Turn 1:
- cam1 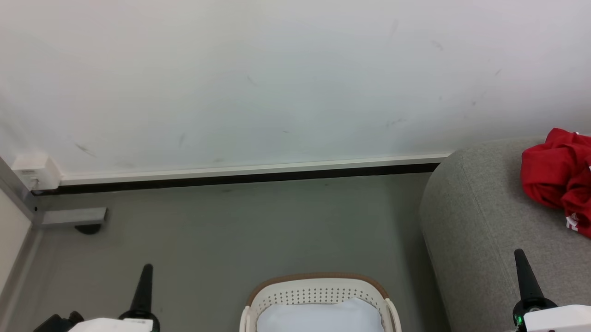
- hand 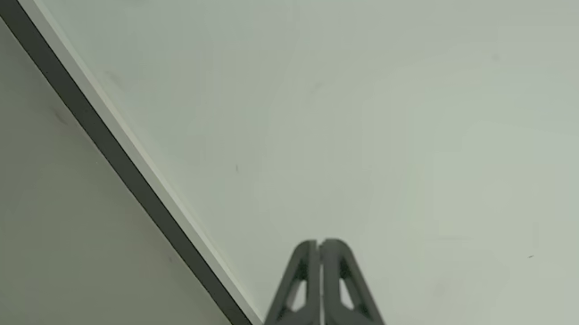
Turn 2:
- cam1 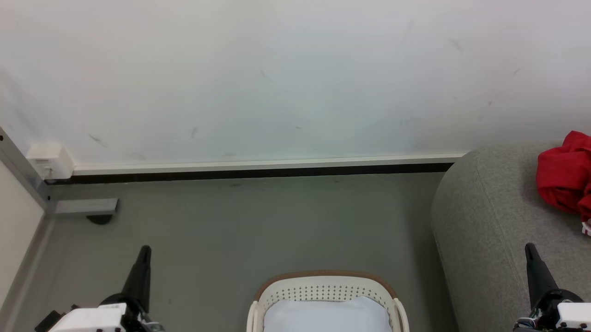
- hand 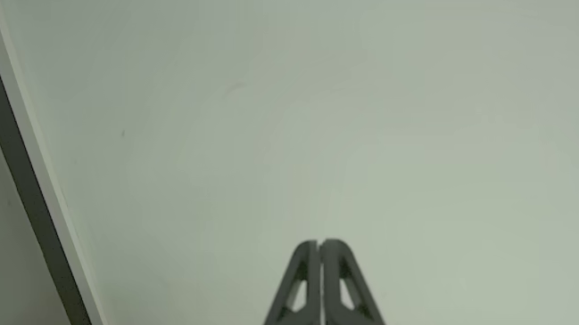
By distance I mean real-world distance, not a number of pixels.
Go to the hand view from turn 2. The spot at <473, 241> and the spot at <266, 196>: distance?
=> about 357 millimeters
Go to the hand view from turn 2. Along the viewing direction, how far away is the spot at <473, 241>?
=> about 714 millimeters
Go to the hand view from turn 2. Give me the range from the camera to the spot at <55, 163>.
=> about 710 millimeters
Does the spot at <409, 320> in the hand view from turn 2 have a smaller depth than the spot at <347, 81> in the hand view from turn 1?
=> no
